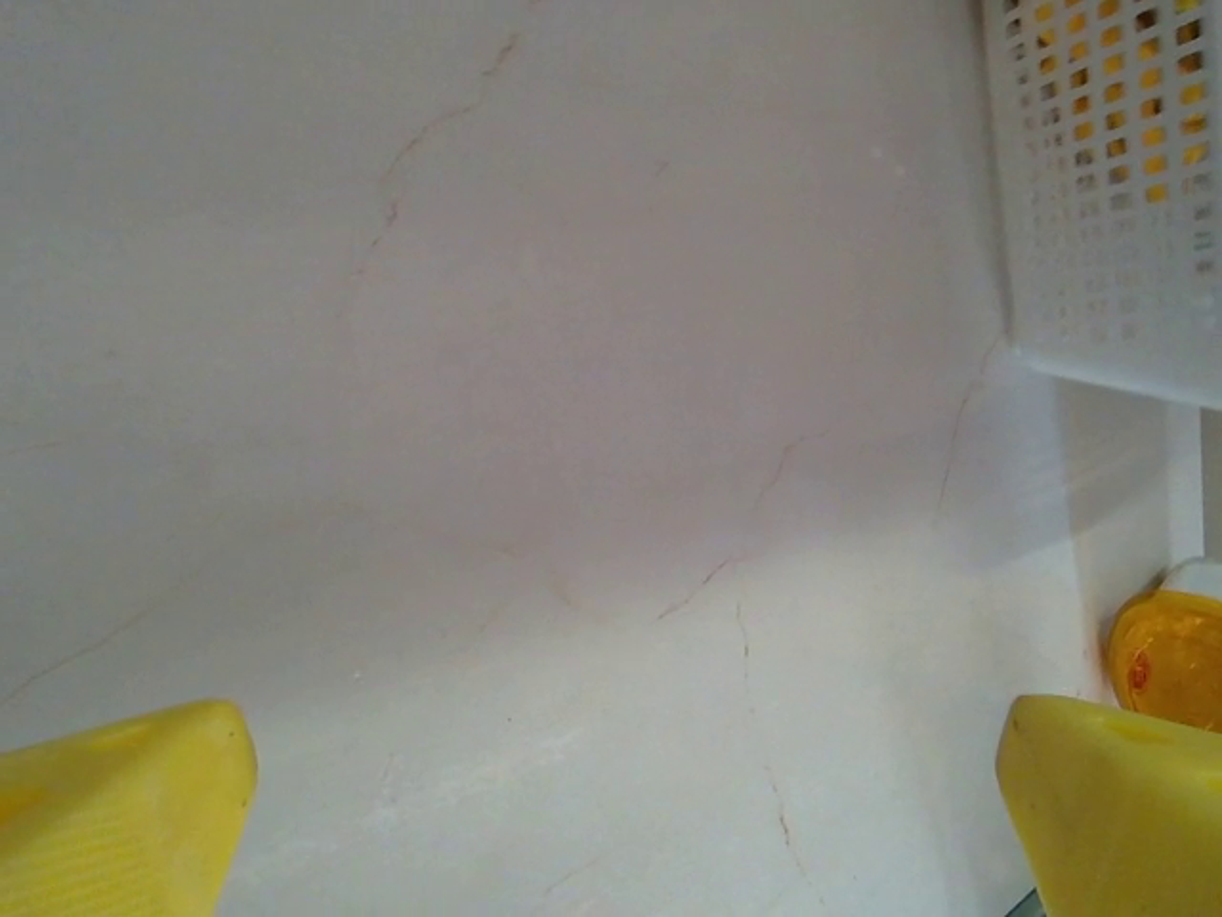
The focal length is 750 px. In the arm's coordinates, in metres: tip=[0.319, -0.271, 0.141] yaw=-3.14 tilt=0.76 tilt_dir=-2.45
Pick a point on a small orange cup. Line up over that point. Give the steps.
Small orange cup: at (1169, 660)
Going straight down, the gripper lands at: (345, 598)
Gap right in the image ≈ 0.430 m
Gap up in the image ≈ -0.079 m
Image right, in the arm's axes = (cos(yaw), sin(yaw)) = (cos(-3.14), sin(-3.14)) = (-1.000, -0.002)
Image up, in the arm's axes = (-sin(yaw), cos(yaw)) = (0.002, -1.000)
Move = gap right × image right + gap up × image up = 0.430 × (-1.000, -0.002) + (-0.079) × (0.002, -1.000) = (-0.430, 0.078) m
Goal = tip + move = (0.319, -0.271) + (-0.430, 0.078) = (-0.111, -0.193) m
Distance to move = √((-0.430)² + 0.078²) = 0.437 m
Lined up before moving (within 0.02 m)? 0.437 ≥ 0.02, so no
